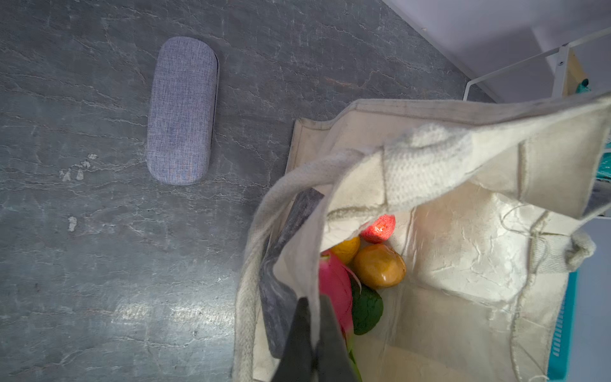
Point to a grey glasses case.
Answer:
(181, 109)

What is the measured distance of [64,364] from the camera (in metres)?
0.222

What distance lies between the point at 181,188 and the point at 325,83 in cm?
26.1

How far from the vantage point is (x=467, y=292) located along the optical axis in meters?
0.270

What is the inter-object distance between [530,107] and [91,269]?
375 mm

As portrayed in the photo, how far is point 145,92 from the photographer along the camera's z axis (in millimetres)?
252

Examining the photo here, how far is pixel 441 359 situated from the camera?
0.857 ft

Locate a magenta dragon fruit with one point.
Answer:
[333,290]

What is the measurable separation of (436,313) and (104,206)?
1.372 ft

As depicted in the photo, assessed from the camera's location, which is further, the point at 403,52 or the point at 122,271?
the point at 403,52

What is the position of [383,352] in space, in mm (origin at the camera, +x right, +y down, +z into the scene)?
(100, 205, 287)

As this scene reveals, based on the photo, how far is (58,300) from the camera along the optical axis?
0.220 m

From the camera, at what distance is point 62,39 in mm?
223

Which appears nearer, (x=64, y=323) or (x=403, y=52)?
(x=64, y=323)

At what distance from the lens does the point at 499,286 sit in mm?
249

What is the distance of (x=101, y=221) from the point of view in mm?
234

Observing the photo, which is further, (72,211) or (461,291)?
(461,291)

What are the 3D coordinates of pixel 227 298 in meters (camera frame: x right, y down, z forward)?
(-0.109, 0.138, 0.288)

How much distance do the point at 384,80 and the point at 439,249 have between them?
0.298 meters
